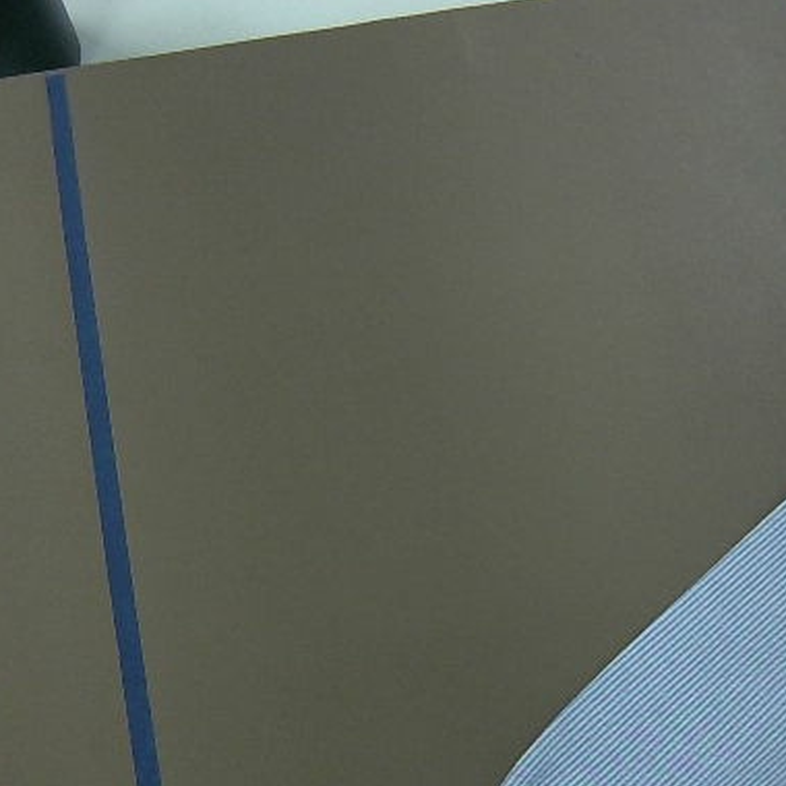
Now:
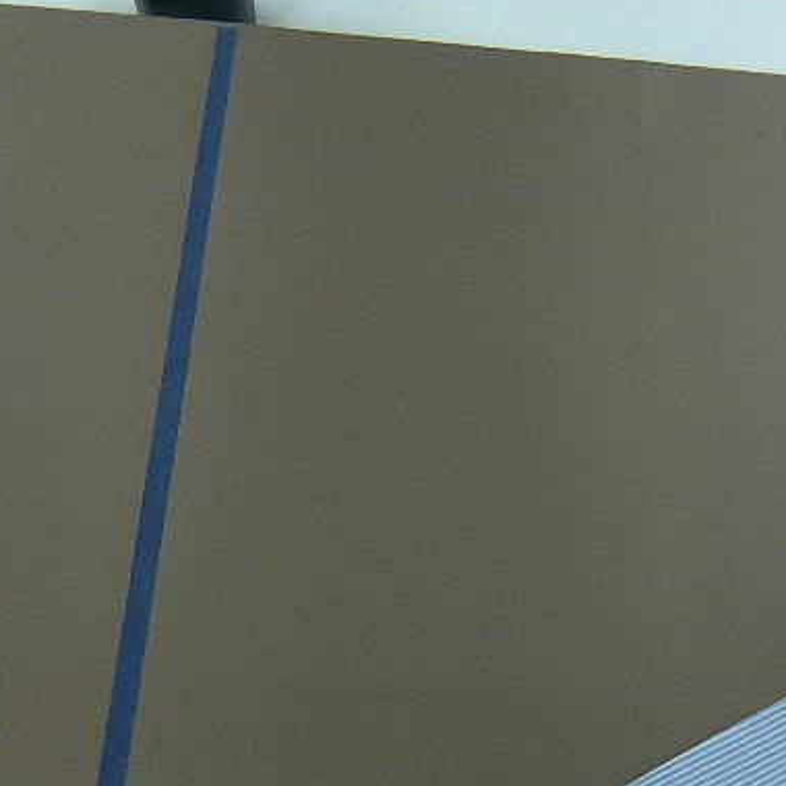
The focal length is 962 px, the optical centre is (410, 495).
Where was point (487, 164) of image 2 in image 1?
[333, 149]
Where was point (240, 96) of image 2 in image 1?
[85, 140]
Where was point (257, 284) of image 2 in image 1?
[152, 322]
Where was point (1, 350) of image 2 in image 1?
out of view
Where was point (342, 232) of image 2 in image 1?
[217, 251]
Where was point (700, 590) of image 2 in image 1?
[615, 498]
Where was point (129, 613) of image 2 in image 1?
[124, 653]
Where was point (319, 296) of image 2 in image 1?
[212, 319]
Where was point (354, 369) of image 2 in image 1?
[262, 379]
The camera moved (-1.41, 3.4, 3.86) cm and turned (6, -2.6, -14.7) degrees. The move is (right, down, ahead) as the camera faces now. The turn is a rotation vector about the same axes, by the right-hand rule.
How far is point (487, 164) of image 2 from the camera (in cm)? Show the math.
In image 1: (333, 149)
Lens distortion: small
Corrected for the turn = (333, 149) rotated by (-6, 2.6, 14.7) degrees = (453, 256)
Parallax in y = 256 − 164 = 92 px
Pixels from centre = 256 − 495 = -239 px
Depth = (focal length × move down − pixels from centre × move ahead) / parallax = (962 × 3.4 − (-239) × 3.86) / 92 = (3270.8 − (-922.54)) / 92 = 4193.34 / 92 = 45.6 cm
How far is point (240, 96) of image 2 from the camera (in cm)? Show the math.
In image 1: (85, 140)
Lens distortion: small
Corrected for the turn = (85, 140) rotated by (-6, 2.6, 14.7) degrees = (226, 192)
Parallax in y = 192 − 96 = 96 px
Pixels from centre = 192 − 495 = -303 px
Depth = (focal length × move down − pixels from centre × move ahead) / parallax = (962 × 3.4 − (-303) × 3.86) / 96 = (3270.8 − (-1169.58)) / 96 = 4440.38 / 96 = 46.3 cm
